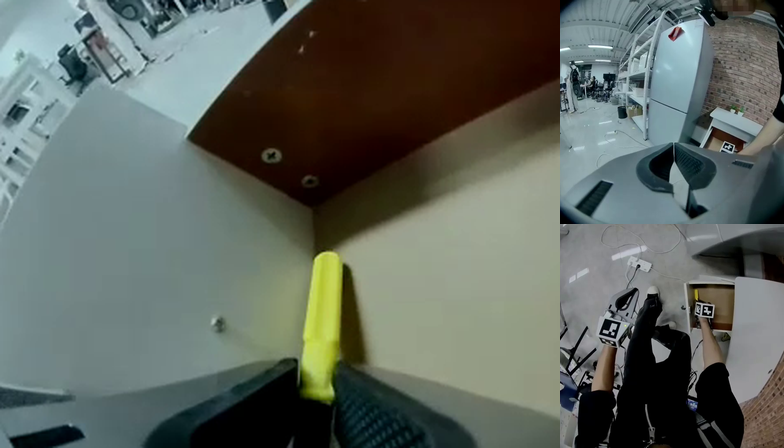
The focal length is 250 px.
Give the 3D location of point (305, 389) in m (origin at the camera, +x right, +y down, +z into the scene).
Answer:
(0.010, 0.072, 0.095)

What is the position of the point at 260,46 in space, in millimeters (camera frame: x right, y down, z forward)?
(-9, -70, 90)

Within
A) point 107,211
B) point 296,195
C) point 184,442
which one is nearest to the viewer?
point 184,442

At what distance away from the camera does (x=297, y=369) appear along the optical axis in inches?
3.90

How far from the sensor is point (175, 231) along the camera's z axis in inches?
4.21

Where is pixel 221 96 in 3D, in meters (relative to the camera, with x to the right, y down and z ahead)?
(-0.027, -0.058, 0.108)

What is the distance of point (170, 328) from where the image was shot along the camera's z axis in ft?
0.290

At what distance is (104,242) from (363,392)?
0.110 m

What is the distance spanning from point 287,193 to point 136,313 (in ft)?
0.351

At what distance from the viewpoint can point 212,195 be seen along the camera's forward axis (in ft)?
0.415

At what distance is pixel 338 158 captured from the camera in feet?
0.442

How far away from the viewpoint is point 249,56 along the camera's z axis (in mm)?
94

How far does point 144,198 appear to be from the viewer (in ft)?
0.344

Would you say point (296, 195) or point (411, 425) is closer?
point (411, 425)

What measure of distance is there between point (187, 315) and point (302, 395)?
60 mm

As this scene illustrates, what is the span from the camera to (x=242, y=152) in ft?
0.438

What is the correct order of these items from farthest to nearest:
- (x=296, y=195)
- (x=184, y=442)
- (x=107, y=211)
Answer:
(x=296, y=195) → (x=107, y=211) → (x=184, y=442)

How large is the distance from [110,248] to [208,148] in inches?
2.77

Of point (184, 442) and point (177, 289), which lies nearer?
point (184, 442)

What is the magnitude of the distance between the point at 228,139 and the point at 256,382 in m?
0.113

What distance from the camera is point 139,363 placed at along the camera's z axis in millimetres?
76

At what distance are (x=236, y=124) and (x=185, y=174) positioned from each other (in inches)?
1.36
